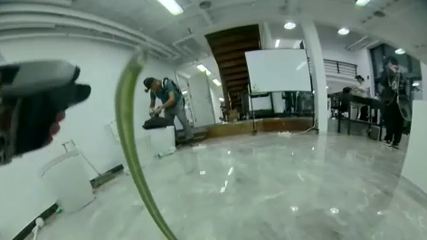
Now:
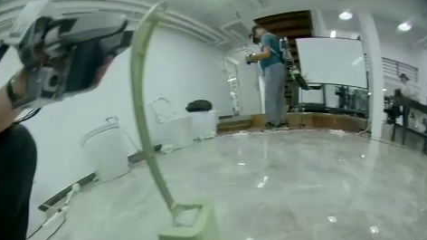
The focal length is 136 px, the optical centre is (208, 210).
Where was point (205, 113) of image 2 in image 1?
[163, 129]
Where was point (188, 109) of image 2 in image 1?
[145, 127]
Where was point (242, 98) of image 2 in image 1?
[195, 110]
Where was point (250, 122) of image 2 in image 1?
[206, 134]
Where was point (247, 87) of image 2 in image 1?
[199, 99]
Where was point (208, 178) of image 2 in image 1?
[183, 199]
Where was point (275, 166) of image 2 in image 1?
[240, 178]
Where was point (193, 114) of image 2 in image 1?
[151, 132]
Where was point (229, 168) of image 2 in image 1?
[199, 185]
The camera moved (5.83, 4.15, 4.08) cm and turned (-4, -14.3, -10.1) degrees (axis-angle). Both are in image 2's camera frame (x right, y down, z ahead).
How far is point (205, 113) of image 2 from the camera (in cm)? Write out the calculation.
In image 1: (163, 129)
Lens distortion: too large to triangulate
Depth by eye ≈ 191.4 cm
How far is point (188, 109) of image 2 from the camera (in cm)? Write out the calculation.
In image 1: (145, 127)
Lens distortion: too large to triangulate
Depth by eye ≈ 195.7 cm
